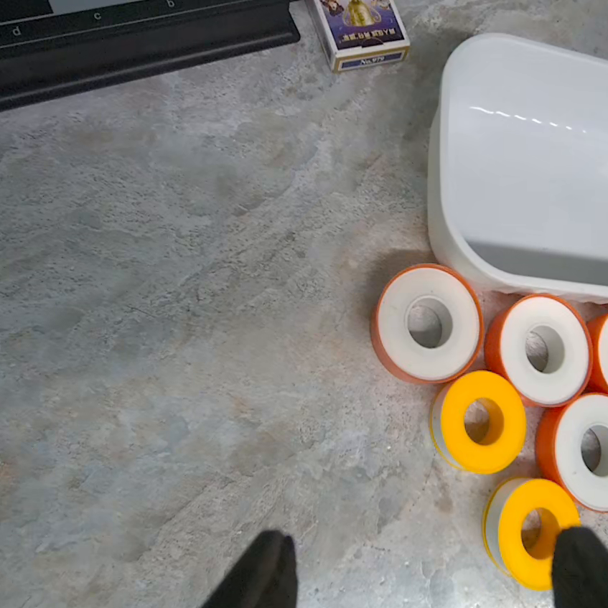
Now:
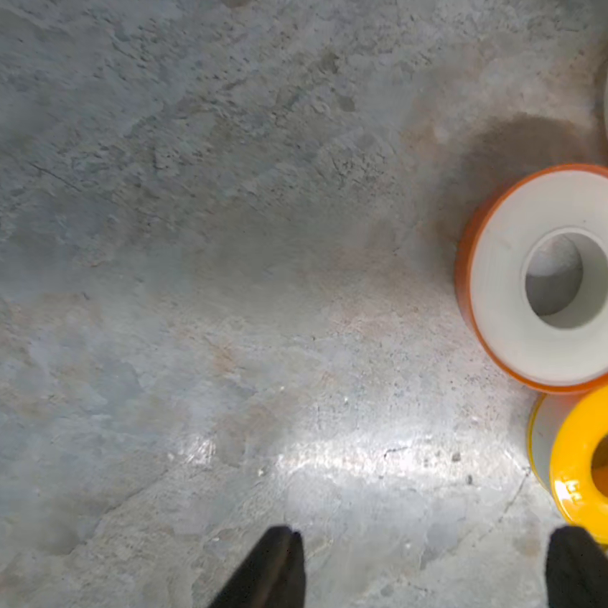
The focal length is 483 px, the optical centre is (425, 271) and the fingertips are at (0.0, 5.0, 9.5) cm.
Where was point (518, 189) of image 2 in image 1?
[394, 281]
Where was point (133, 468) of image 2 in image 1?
[183, 487]
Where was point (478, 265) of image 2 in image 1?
[381, 320]
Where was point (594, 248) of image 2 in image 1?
[440, 305]
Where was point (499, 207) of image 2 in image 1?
[386, 291]
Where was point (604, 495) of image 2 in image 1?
[475, 443]
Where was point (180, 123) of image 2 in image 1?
[211, 275]
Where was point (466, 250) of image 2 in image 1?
[374, 316]
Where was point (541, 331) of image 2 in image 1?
[421, 351]
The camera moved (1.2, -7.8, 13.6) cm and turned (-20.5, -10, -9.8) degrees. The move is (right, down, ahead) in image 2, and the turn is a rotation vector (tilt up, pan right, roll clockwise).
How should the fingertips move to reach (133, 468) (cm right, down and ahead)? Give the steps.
Match in image 1: (183, 487)
Lens distortion: small
Corrected for the turn = (183, 487) rotated by (20.5, 10, 9.8) degrees = (279, 264)
Parallax in y = 264 - 468 = -204 px
Pixels from centre = 264 - 271 = -7 px
Depth = (focal length * move down - pixels from centre * move ahead) / parallax = (483 * (-7.8) - (-7) * 13.6) / (-204) = (-3767.4 - (-95.2)) / (-204) = -3672.2 / (-204) = 18.0 cm
Right of the camera ≈ -10.9 cm
Down from the camera ≈ 6.9 cm
From the fingertips = (right, down, depth) - fingertips = (-10.9, 6.9, 18.0) - (0.0, 5.0, 9.5) = (-10.9, 1.9, 8.5) cm
Is that point where the fingertips would close? no
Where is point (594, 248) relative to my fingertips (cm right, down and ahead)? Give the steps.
Match in image 1: (440, 305)
Lens distortion: small
Corrected for the turn = (440, 305) rotated by (20.5, 10, 9.8) degrees = (538, 137)
Parallax in y = 137 - 248 = -111 px
Pixels from centre = 137 - 271 = -134 px
Depth = (focal length * move down - pixels from centre * move ahead) / parallax = (483 * (-7.8) - (-134) * 13.6) / (-111) = (-3767.4 - (-1822.4)) / (-111) = -1945 / (-111) = 17.5 cm
Right of the camera = (x - centre x) * depth / focal length = (594 - 425) * 17.5 / 483 = 6.1 cm
Down from the camera = (y - centre y) * depth / focal length = (248 - 271) * 17.5 / 483 = -0.8 cm
From the fingertips = (right, down, depth) - fingertips = (6.1, -0.8, 17.5) - (0.0, 5.0, 9.5) = (6.1, -5.8, 8.0) cm
Is that point where the fingertips would close? no
